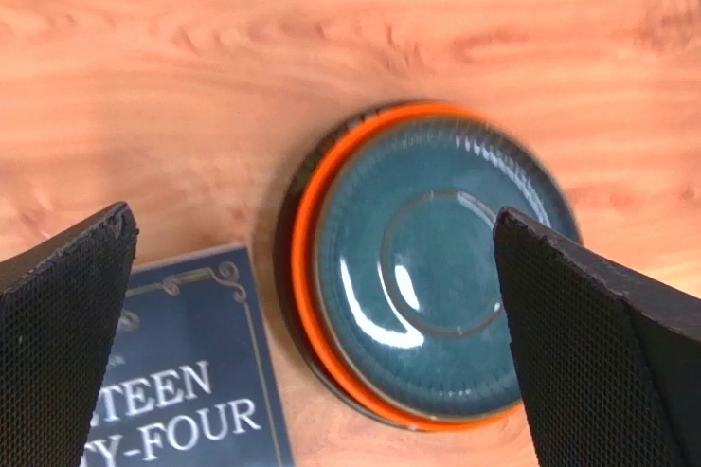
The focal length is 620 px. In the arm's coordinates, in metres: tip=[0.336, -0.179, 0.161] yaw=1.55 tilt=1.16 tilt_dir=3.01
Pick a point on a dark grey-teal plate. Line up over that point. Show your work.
Dark grey-teal plate: at (423, 188)
Going straight down, the gripper lands at: (241, 260)
Error right in the image ≈ 0.084 m
Error up in the image ≈ 0.037 m
Image right, in the arm's axes = (cos(yaw), sin(yaw)) = (cos(1.55), sin(1.55)) = (0.021, 1.000)
Image up, in the arm's axes = (-sin(yaw), cos(yaw)) = (-1.000, 0.021)
Move = error right × image right + error up × image up = 0.084 × (0.021, 1.000) + 0.037 × (-1.000, 0.021) = (-0.035, 0.085) m
Target = tip + move = (0.336, -0.179) + (-0.035, 0.085) = (0.301, -0.094) m
Length of the move = √((-0.035)² + 0.085²) = 0.092 m
Already lined up (within 0.02 m)? 0.092 ≥ 0.02, so no
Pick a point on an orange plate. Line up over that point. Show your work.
Orange plate: at (406, 112)
Going straight down, the gripper lands at: (241, 260)
Error right in the image ≈ 0.078 m
Error up in the image ≈ 0.075 m
Image right, in the arm's axes = (cos(yaw), sin(yaw)) = (cos(1.55), sin(1.55)) = (0.021, 1.000)
Image up, in the arm's axes = (-sin(yaw), cos(yaw)) = (-1.000, 0.021)
Move = error right × image right + error up × image up = 0.078 × (0.021, 1.000) + 0.075 × (-1.000, 0.021) = (-0.073, 0.080) m
Target = tip + move = (0.336, -0.179) + (-0.073, 0.080) = (0.263, -0.099) m
Length of the move = √((-0.073)² + 0.080²) = 0.108 m
Already lined up (within 0.02 m)? 0.108 ≥ 0.02, so no
